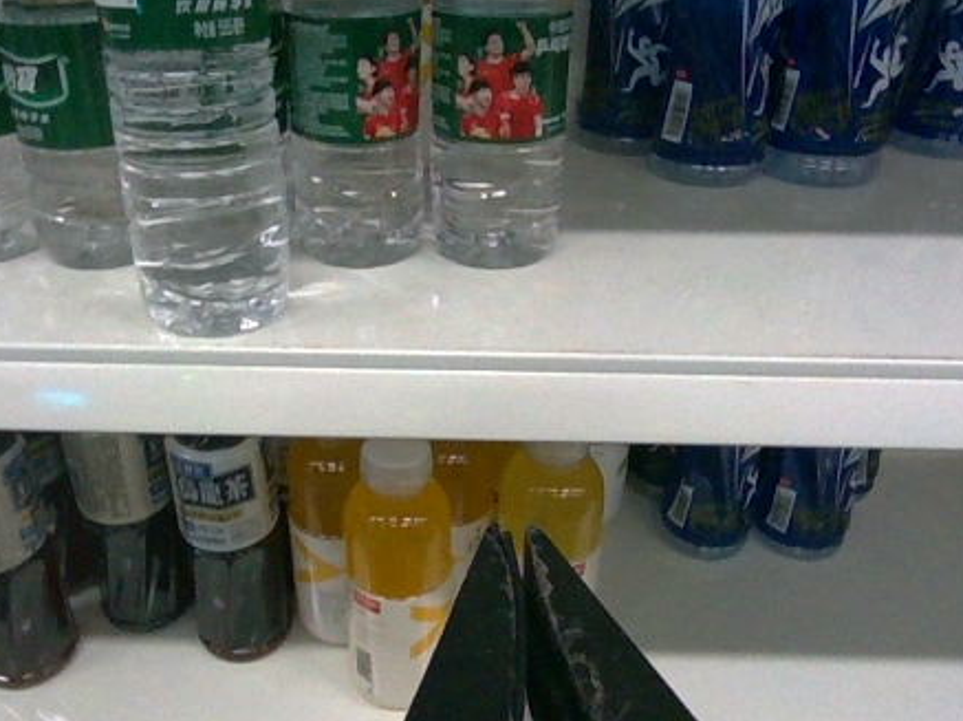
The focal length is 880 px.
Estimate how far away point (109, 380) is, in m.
0.35
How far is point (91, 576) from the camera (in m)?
0.64
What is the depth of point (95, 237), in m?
0.42
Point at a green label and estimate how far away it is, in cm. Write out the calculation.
Location: (501, 65)
Edge pixels: (435, 78), (567, 78)
Apparent size = 567 - 435 = 132 px
Real size ≈ 5.8 cm
Distance from the camera = focal length * real size / apparent size = 880 * 5.8 / 132 = 38.7 cm
